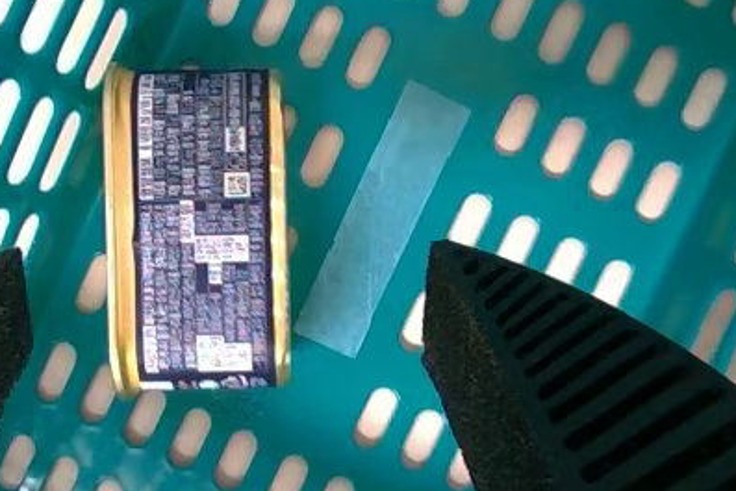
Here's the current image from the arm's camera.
Judging from the image, the gold-edged can at column 208, row 223 is about 92 mm long.
The real width of the gold-edged can at column 208, row 223 is roughly 51 mm.
The gold-edged can at column 208, row 223 has a depth from the camera of 204 mm.
